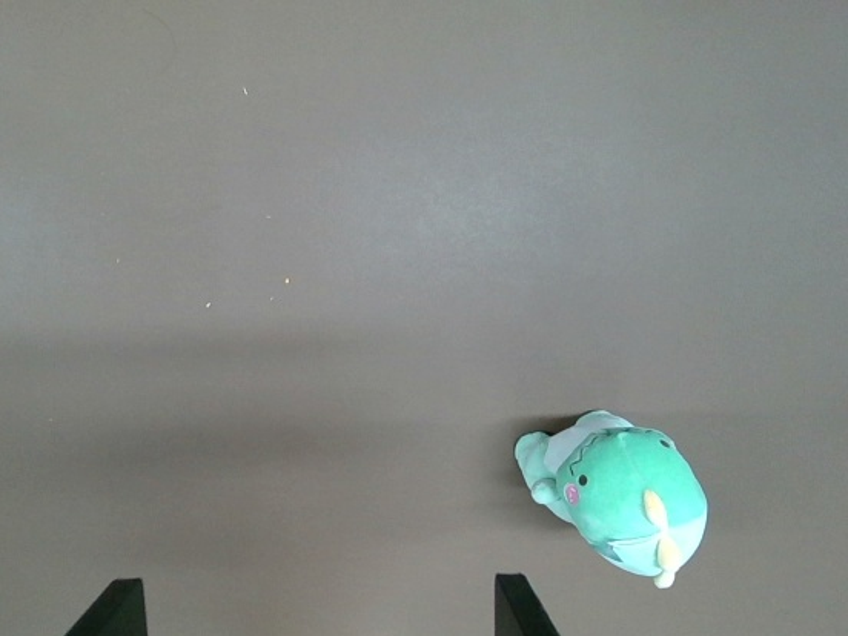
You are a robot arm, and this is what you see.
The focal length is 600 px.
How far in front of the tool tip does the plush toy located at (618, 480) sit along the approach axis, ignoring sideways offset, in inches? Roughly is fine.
10

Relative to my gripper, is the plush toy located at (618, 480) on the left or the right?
right

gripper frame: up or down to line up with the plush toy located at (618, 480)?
down

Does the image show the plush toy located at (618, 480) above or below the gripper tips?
above

